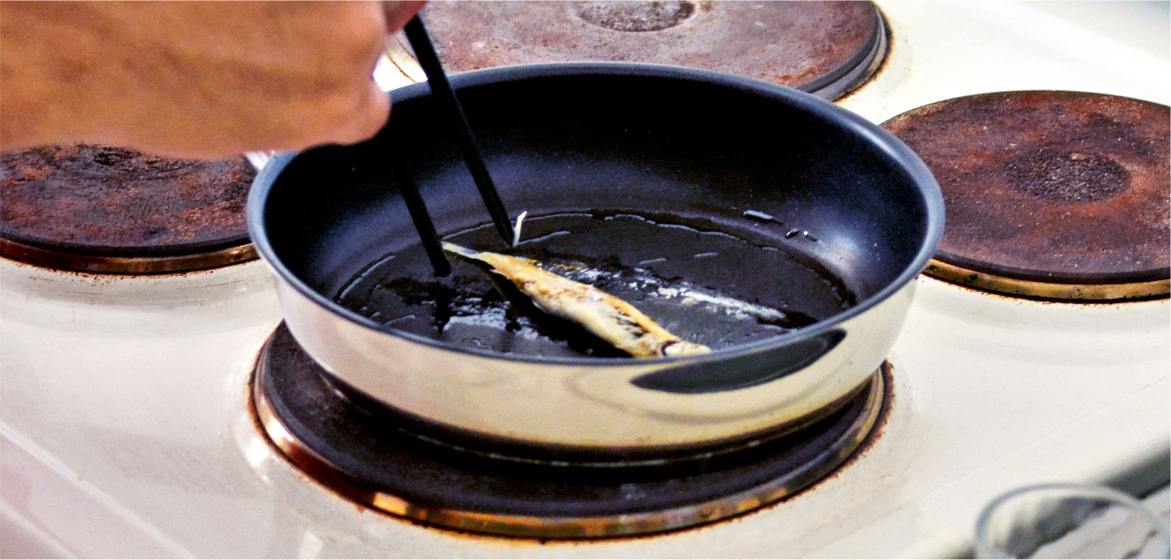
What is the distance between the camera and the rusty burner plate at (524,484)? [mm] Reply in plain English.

Around 488 millimetres.

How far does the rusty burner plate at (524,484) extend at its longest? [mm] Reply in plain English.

Approximately 191 millimetres.

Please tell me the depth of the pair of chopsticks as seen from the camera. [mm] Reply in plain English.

It's 557 millimetres away.

